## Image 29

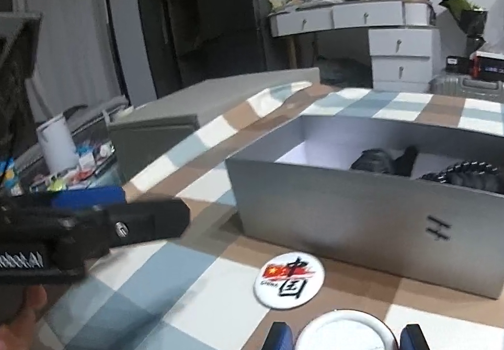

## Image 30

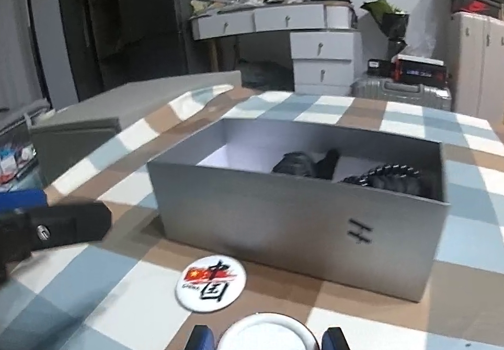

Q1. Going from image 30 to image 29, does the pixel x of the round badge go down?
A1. no

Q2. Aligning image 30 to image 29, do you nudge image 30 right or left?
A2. right

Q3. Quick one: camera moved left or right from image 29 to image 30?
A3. right

